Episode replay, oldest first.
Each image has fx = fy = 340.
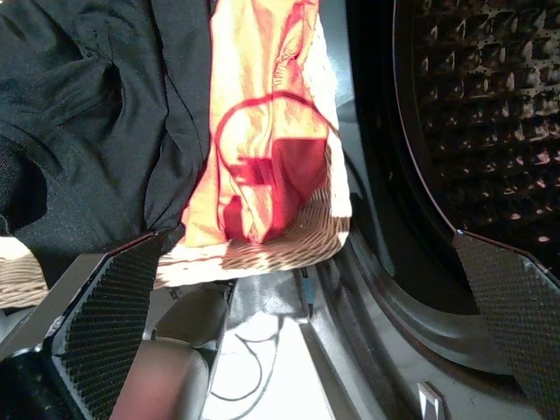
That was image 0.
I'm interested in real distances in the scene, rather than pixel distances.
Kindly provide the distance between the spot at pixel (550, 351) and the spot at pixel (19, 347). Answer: 10.2cm.
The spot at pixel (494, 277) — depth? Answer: 8.6cm.
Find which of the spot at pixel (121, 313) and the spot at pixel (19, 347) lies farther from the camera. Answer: The spot at pixel (121, 313).
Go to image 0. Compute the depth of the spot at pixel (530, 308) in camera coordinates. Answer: 7.5cm.
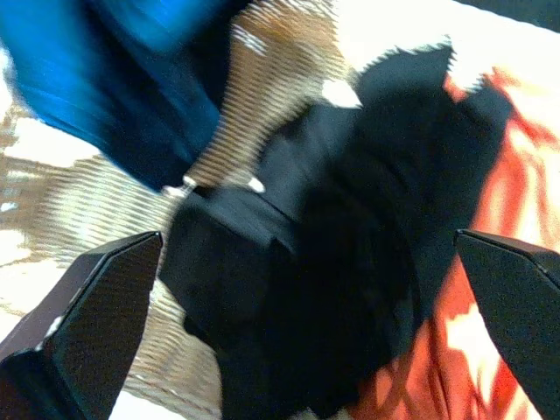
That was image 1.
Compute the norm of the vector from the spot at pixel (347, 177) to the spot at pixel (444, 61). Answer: 10.6cm.
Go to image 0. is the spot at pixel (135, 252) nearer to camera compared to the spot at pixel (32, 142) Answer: Yes.
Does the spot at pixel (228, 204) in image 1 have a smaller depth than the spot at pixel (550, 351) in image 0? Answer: No.
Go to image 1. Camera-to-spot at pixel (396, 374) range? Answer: 23.4cm.
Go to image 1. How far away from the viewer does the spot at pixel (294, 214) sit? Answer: 25.7cm.
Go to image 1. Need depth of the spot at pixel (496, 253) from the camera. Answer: 8.3cm.
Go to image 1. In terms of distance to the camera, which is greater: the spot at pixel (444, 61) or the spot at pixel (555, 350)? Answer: The spot at pixel (444, 61).
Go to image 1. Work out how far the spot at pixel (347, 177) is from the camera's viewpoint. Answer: 25.5cm.
